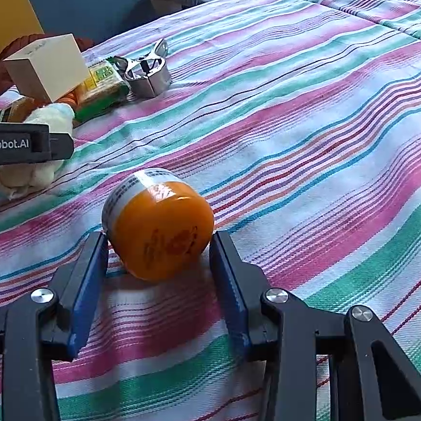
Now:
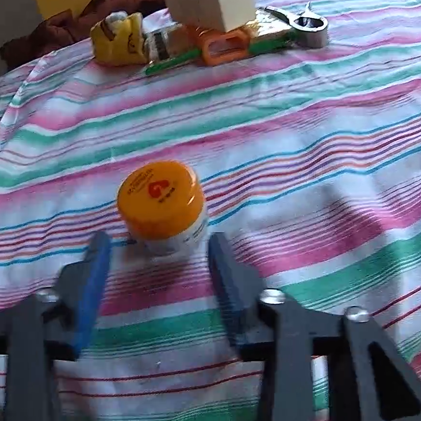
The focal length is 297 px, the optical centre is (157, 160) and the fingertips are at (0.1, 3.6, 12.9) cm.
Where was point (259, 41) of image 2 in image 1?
[86, 105]
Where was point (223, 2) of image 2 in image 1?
[40, 73]
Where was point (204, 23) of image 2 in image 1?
[36, 95]
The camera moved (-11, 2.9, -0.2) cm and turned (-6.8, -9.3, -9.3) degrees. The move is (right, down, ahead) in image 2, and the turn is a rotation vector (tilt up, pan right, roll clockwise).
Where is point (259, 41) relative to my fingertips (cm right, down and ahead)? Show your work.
Match in image 1: (86, 105)
Lens distortion: too large to triangulate
Depth ~ 26.3 cm
Right of the camera ~ 10.0 cm
Down from the camera ~ -11.7 cm
From the fingertips = (right, down, depth) - fingertips = (10.0, -11.7, 26.3) - (0.1, 3.6, 12.9) = (9.9, -15.3, 13.4) cm
Between the fingers? no
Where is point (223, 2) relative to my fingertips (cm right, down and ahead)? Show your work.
Match in image 1: (40, 73)
Lens distortion: too large to triangulate
Depth ~ 24.8 cm
Right of the camera ~ 6.3 cm
Down from the camera ~ -15.1 cm
From the fingertips = (right, down, depth) - fingertips = (6.3, -15.1, 24.8) - (0.1, 3.6, 12.9) = (6.2, -18.7, 11.9) cm
Between the fingers? no
